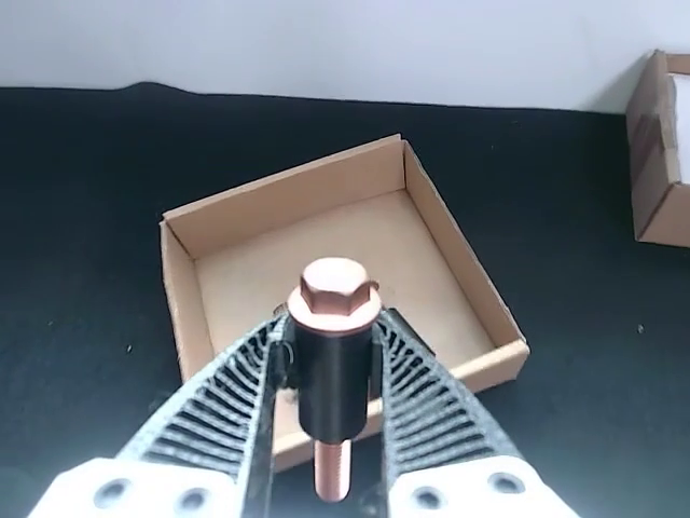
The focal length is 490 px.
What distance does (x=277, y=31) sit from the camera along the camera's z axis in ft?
1.22

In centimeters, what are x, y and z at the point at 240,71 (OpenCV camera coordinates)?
(-8.4, -15.1, 41.0)

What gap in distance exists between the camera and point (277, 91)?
0.42 meters

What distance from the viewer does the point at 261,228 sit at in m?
0.34

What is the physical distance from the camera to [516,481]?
0.255 ft

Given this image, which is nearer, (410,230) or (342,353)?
(342,353)

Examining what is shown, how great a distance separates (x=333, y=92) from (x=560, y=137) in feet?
0.59

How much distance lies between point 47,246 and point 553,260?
14.40 inches

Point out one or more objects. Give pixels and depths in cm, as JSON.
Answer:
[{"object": "open cardboard box", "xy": [290, 186], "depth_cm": 32.0}, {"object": "copper bolt", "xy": [333, 292], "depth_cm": 11.6}]

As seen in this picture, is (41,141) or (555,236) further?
(41,141)

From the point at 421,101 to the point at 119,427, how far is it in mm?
314

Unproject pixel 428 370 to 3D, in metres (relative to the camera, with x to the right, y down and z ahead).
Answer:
(0.019, 0.026, 0.108)

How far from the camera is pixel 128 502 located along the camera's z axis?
0.07 meters

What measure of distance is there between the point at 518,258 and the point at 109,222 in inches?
11.97

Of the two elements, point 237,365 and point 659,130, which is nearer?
point 237,365

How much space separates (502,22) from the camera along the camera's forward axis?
32.8 cm

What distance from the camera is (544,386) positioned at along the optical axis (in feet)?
0.86

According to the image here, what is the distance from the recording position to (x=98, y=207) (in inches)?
15.65
